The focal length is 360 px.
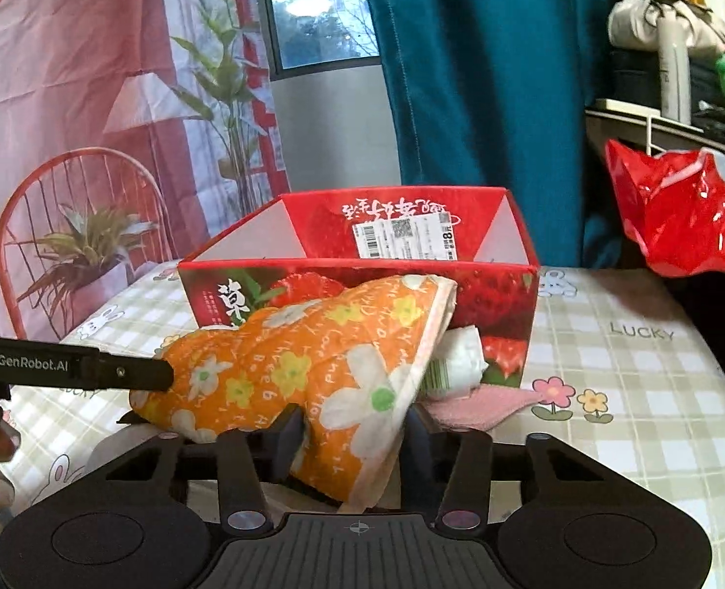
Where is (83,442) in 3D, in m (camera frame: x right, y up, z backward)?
(-0.293, -0.147, -0.276)

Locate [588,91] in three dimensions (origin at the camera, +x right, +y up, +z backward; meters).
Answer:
(0.376, 0.349, -0.456)

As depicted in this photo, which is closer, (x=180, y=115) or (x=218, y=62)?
(x=180, y=115)

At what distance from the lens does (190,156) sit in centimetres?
74.8

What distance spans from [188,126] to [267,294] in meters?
0.675

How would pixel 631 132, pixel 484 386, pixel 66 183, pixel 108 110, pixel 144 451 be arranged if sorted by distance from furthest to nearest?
pixel 108 110 → pixel 66 183 → pixel 631 132 → pixel 484 386 → pixel 144 451

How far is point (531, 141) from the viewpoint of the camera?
0.425 metres

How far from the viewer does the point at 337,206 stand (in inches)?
18.56

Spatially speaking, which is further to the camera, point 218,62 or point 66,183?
point 218,62

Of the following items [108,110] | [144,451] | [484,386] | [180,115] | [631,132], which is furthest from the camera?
[180,115]

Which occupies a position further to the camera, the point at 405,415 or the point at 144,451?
the point at 405,415

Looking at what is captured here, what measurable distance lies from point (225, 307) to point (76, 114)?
0.548 meters

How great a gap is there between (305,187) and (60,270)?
1.690 metres

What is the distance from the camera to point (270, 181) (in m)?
1.051

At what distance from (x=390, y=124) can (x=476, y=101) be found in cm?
157.6

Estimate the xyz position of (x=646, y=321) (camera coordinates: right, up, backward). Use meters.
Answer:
(0.347, -0.023, -0.345)

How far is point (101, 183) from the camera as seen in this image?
54.0cm

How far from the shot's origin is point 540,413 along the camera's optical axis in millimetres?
267

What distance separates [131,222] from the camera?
2.053 feet

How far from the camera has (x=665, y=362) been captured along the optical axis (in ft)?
0.919

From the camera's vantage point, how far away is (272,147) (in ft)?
3.413

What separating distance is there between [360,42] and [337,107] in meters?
0.454

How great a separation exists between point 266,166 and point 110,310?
0.657 m
